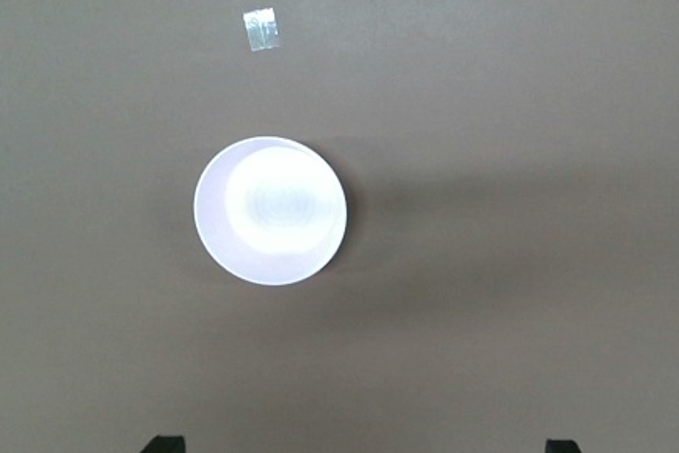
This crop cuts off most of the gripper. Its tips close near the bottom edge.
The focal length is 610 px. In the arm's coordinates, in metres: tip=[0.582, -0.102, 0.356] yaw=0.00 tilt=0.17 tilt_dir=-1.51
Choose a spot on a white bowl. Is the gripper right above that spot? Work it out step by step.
White bowl: at (270, 199)
Going straight down, the gripper lands at: (388, 186)
Error right in the image ≈ -0.100 m
Error up in the image ≈ -0.008 m
Image right, in the arm's axes = (cos(yaw), sin(yaw)) = (cos(0.00), sin(0.00)) = (1.000, 0.000)
Image up, in the arm's axes = (-sin(yaw), cos(yaw)) = (0.000, 1.000)
Move = error right × image right + error up × image up = -0.100 × (1.000, 0.000) + (-0.008) × (0.000, 1.000) = (-0.100, -0.008) m
Goal = tip + move = (0.582, -0.102) + (-0.100, -0.008) = (0.482, -0.110) m
Distance to move = √((-0.100)² + (-0.008)²) = 0.100 m
Lined up (within 0.02 m)? 0.100 ≥ 0.02, so no
